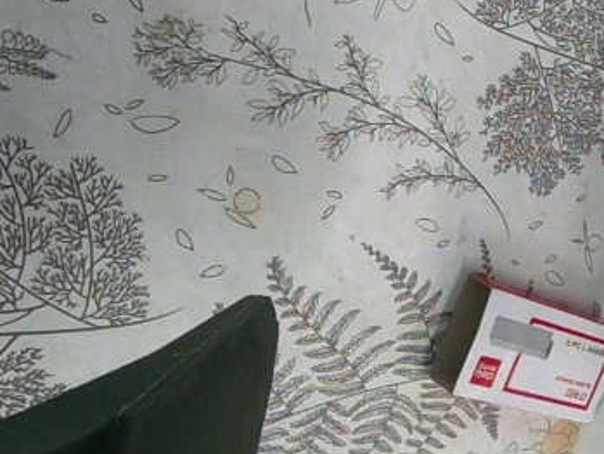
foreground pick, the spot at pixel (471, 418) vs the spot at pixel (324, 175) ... the spot at pixel (324, 175)
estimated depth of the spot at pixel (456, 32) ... 0.222 m
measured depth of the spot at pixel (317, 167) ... 0.218 m
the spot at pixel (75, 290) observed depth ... 0.205 m
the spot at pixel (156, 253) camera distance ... 0.209 m
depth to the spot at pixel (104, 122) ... 0.196 m
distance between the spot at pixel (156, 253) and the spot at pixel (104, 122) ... 0.037 m
